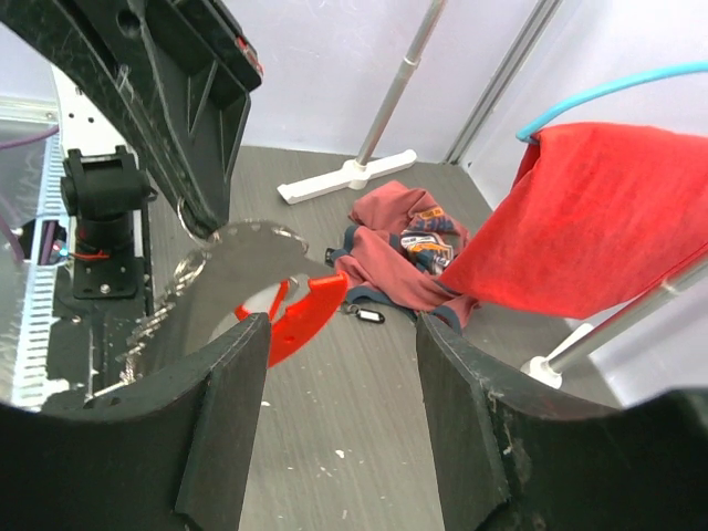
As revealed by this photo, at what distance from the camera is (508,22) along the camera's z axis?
853 mm

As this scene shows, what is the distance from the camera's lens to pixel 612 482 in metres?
0.04

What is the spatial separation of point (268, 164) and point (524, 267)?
0.50m

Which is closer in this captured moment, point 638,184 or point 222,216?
point 222,216

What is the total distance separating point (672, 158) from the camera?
439mm

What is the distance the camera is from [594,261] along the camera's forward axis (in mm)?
541

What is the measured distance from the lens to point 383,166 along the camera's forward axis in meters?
0.90

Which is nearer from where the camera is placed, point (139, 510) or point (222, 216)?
point (139, 510)

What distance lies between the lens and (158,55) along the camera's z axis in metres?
0.17

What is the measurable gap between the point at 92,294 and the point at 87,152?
171 mm

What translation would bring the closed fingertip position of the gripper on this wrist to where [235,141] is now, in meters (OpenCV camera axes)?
(-0.051, -0.079, 0.054)

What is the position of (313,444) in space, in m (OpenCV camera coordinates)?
(-0.040, 0.203, 0.508)

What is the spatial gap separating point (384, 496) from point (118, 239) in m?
0.46

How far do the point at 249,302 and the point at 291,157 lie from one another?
689mm

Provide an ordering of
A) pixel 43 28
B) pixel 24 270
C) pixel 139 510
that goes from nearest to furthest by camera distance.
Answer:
pixel 139 510, pixel 43 28, pixel 24 270

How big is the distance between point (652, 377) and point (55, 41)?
2.783 ft

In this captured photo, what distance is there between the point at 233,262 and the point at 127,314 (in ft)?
1.36

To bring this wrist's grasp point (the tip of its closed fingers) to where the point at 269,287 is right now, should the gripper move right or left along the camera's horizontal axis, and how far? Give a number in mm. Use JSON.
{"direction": "left", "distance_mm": 34}

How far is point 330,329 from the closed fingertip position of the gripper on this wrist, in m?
0.48

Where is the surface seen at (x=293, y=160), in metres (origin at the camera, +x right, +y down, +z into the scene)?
(-0.106, -0.213, 0.846)

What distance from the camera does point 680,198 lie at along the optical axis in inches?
18.72

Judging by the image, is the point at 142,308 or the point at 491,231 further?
the point at 142,308

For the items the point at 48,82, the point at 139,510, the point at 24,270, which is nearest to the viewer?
the point at 139,510

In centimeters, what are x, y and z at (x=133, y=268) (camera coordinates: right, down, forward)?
(-28.2, -0.3, 56.7)

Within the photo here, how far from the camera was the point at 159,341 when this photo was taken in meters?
0.20

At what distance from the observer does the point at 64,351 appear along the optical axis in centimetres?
47.9

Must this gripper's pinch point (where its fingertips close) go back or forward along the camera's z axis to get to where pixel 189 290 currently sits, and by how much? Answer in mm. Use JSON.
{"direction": "forward", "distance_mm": 38}
